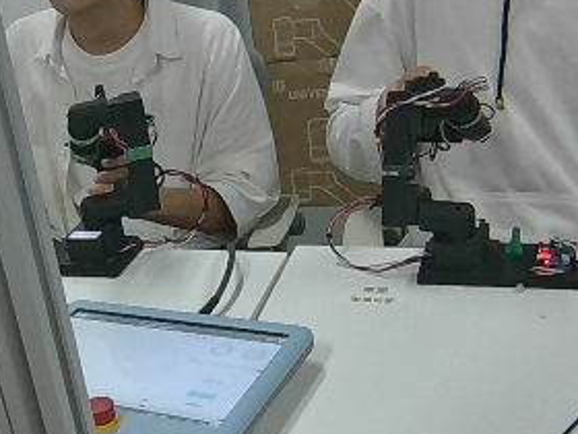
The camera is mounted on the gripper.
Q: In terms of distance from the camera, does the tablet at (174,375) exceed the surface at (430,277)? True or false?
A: false
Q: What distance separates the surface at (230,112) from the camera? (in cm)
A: 154.3 cm from the camera.
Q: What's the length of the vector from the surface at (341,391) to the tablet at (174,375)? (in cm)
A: Best guess: 16.0 cm.
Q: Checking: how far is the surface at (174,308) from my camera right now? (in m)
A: Close to 1.085 m.
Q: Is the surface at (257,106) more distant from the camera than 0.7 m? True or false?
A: true
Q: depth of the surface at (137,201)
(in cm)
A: The depth is 116.4 cm.
